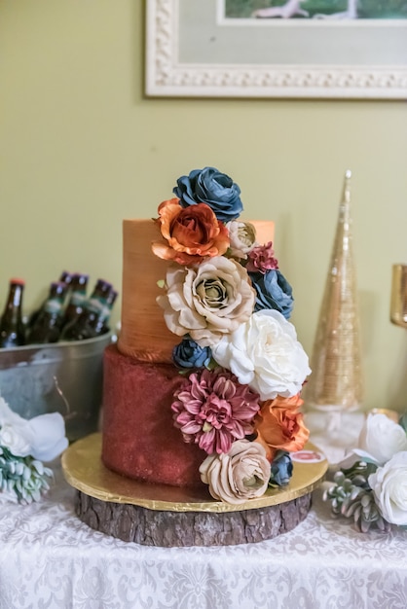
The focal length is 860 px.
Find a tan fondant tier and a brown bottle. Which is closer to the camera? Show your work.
Tan fondant tier: pixel (145, 292), depth: about 91.5 cm
Brown bottle: pixel (50, 316), depth: about 121.0 cm
Comparison: 91.5 < 121.0
Closer to the camera: tan fondant tier
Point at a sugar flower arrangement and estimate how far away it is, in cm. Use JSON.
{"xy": [231, 340], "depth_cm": 85.8}
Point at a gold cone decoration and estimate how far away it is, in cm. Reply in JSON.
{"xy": [338, 326], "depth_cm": 115.7}
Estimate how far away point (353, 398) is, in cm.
115.7
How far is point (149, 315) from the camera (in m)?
0.915
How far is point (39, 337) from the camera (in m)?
1.210
